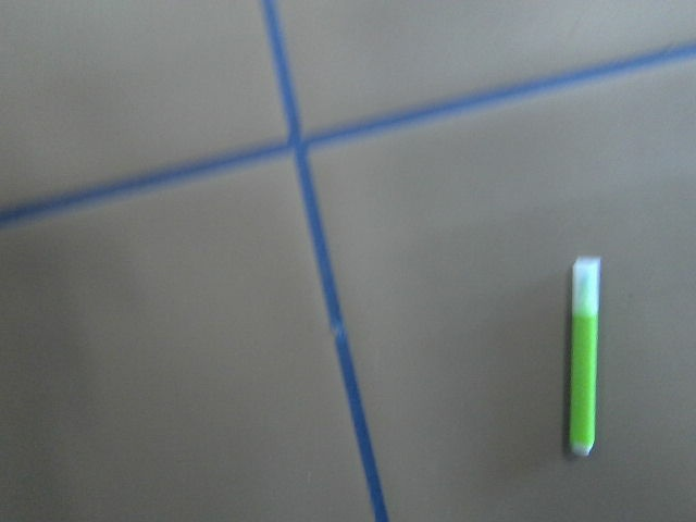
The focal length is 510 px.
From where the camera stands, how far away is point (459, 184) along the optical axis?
1.188 ft

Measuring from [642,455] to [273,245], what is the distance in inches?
12.09

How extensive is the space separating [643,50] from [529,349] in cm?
22.6

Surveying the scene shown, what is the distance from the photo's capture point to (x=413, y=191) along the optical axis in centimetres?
36.4

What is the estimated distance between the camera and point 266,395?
37.2 centimetres

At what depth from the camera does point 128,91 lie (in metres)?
0.368

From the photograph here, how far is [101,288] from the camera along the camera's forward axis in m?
0.374

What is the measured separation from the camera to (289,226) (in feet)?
1.206

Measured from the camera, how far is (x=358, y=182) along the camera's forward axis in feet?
1.197

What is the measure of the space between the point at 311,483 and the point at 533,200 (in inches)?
10.29

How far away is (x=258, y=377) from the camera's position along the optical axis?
1.221ft

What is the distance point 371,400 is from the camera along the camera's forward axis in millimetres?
370

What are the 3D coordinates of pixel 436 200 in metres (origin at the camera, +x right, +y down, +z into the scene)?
(0.063, -0.045, 0.363)

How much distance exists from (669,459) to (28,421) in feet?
1.553

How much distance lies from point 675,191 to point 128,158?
1.291 feet

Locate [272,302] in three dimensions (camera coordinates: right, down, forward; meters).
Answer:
(-0.056, 0.028, 0.370)

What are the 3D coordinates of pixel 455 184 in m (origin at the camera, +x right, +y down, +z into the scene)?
(0.076, -0.057, 0.362)

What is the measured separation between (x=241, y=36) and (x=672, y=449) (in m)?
0.430
